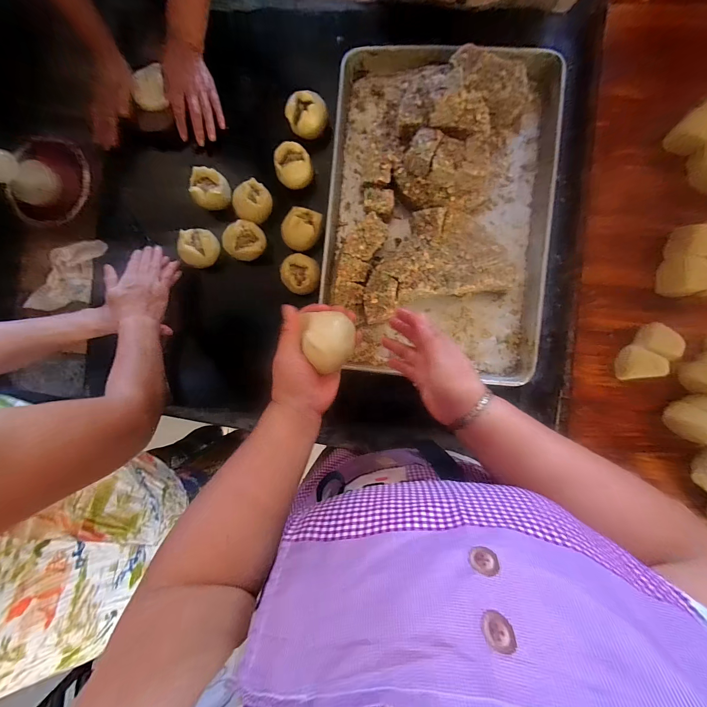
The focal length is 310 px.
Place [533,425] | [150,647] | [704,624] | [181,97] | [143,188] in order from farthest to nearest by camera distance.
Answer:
[143,188] → [181,97] → [533,425] → [150,647] → [704,624]

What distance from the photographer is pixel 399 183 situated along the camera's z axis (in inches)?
22.49

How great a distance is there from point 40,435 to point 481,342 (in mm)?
631

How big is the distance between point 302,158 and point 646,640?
71.9cm

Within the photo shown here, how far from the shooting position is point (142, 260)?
58.8 centimetres

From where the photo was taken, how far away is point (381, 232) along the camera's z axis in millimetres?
573

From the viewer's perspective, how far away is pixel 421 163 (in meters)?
0.526

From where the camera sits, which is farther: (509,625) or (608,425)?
(608,425)

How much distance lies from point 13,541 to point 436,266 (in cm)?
65.0

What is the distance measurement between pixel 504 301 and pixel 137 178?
2.708 feet

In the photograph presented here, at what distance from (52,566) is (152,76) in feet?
2.781

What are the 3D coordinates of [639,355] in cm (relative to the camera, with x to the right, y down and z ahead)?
(48.1, 0.4, 51.5)

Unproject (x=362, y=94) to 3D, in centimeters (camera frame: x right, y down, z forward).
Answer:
(1.8, -52.1, 61.6)

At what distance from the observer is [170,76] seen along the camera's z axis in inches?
23.12

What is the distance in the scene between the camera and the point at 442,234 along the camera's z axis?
0.556 metres

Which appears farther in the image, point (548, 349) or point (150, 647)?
point (548, 349)

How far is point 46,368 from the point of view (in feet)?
2.291

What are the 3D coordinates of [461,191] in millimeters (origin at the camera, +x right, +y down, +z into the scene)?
(197, -296, 561)

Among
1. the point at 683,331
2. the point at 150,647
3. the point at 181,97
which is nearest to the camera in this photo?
the point at 150,647

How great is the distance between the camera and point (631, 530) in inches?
10.07

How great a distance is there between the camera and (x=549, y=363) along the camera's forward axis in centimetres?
60.2

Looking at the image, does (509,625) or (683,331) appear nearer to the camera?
(509,625)

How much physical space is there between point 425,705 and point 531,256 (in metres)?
0.634
